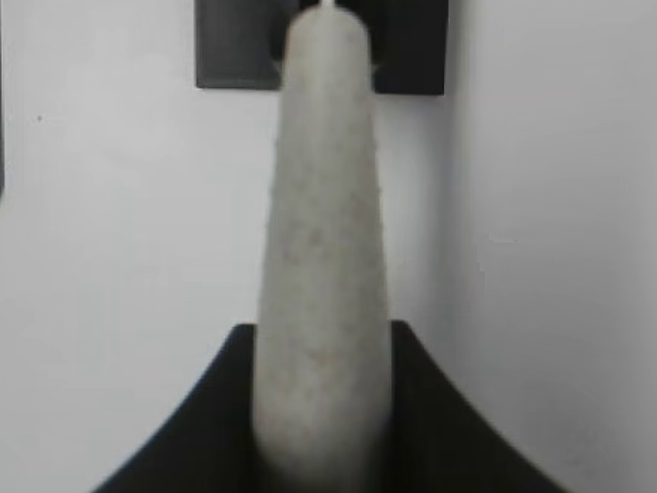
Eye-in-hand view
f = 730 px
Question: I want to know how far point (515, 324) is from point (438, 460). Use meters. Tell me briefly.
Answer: The direct distance between point (515, 324) and point (438, 460) works out to 0.173 meters.

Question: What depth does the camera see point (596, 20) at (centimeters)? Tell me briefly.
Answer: The depth of point (596, 20) is 22.9 centimeters.

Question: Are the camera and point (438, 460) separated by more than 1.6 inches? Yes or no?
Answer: Yes

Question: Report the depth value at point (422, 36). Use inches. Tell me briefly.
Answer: Point (422, 36) lies at roughly 8.8 inches from the camera.

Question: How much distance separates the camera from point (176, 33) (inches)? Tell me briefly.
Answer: The estimated depth of point (176, 33) from the camera is 9.0 inches.

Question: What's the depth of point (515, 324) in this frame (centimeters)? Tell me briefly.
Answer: From where the picture was taken, point (515, 324) is about 24.6 centimeters away.

